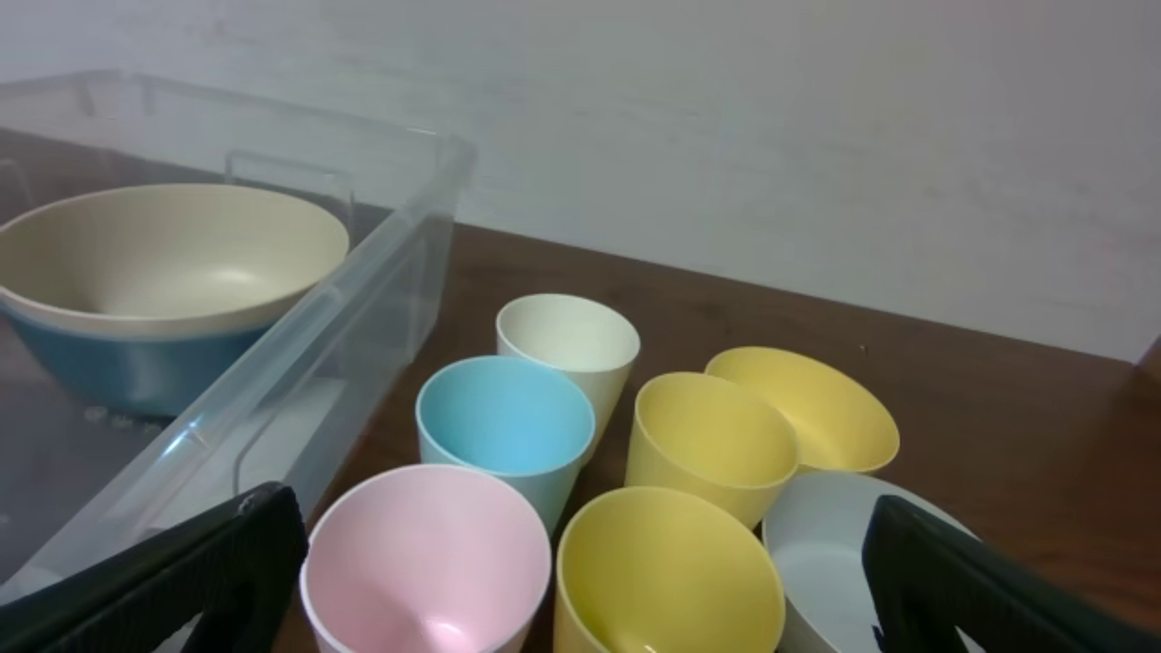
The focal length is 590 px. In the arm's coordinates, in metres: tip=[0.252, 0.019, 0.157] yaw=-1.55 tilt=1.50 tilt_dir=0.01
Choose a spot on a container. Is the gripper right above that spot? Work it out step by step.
Container: at (231, 443)
Where the gripper would land: below the picture
Error right in the picture ≈ -0.094 m
Error up in the picture ≈ 0.064 m
Picture right, in the arm's axes = (cos(yaw), sin(yaw)) = (cos(-1.55), sin(-1.55)) = (0.021, -1.000)
Picture up, in the arm's axes = (-sin(yaw), cos(yaw)) = (1.000, 0.021)
Move = error right * picture right + error up * picture up = -0.094 * (0.021, -1.000) + 0.064 * (1.000, 0.021) = (0.062, 0.095) m
New position = tip + move = (0.252, 0.019) + (0.062, 0.095) = (0.314, 0.114) m
Distance to move = sqrt(0.062^2 + 0.095^2) = 0.113 m
Lined up (within 0.02 m)? 0.113 >= 0.02, so no
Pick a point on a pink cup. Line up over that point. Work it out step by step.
Pink cup: at (425, 574)
Where the gripper would land: below the picture
Error right in the picture ≈ -0.045 m
Error up in the picture ≈ 0.093 m
Picture right, in the arm's axes = (cos(yaw), sin(yaw)) = (cos(-1.55), sin(-1.55)) = (0.021, -1.000)
Picture up, in the arm's axes = (-sin(yaw), cos(yaw)) = (1.000, 0.021)
Move = error right * picture right + error up * picture up = -0.045 * (0.021, -1.000) + 0.093 * (1.000, 0.021) = (0.092, 0.047) m
New position = tip + move = (0.252, 0.019) + (0.092, 0.047) = (0.344, 0.066) m
Distance to move = sqrt(0.092^2 + 0.047^2) = 0.103 m
Lined up already (within 0.02 m)? 0.103 >= 0.02, so no
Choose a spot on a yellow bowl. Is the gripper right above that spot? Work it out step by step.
Yellow bowl: at (844, 425)
Where the gripper would land: below the picture
Error right in the picture ≈ 0.197 m
Error up in the picture ≈ 0.244 m
Picture right, in the arm's axes = (cos(yaw), sin(yaw)) = (cos(-1.55), sin(-1.55)) = (0.021, -1.000)
Picture up, in the arm's axes = (-sin(yaw), cos(yaw)) = (1.000, 0.021)
Move = error right * picture right + error up * picture up = 0.197 * (0.021, -1.000) + 0.244 * (1.000, 0.021) = (0.248, -0.192) m
New position = tip + move = (0.252, 0.019) + (0.248, -0.192) = (0.500, -0.173) m
Distance to move = sqrt(0.248^2 + (-0.192)^2) = 0.314 m
Lined up (within 0.02 m)? 0.314 >= 0.02, so no
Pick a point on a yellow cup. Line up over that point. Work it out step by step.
Yellow cup: at (666, 574)
Where the gripper would land: below the picture
Error right in the picture ≈ 0.052 m
Error up in the picture ≈ 0.094 m
Picture right, in the arm's axes = (cos(yaw), sin(yaw)) = (cos(-1.55), sin(-1.55)) = (0.021, -1.000)
Picture up, in the arm's axes = (-sin(yaw), cos(yaw)) = (1.000, 0.021)
Move = error right * picture right + error up * picture up = 0.052 * (0.021, -1.000) + 0.094 * (1.000, 0.021) = (0.095, -0.050) m
New position = tip + move = (0.252, 0.019) + (0.095, -0.050) = (0.347, -0.031) m
Distance to move = sqrt(0.095^2 + (-0.050)^2) = 0.107 m
Lined up already (within 0.02 m)? 0.107 >= 0.02, so no
